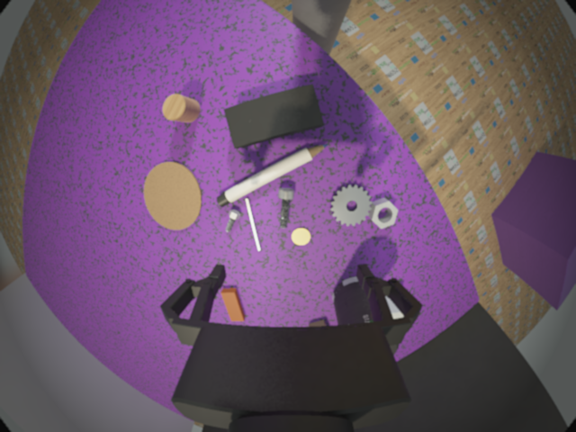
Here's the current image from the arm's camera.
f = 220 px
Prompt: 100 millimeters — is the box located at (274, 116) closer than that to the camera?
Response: no

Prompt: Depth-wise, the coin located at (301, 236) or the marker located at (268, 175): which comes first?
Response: the marker

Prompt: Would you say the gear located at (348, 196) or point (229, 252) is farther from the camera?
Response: point (229, 252)

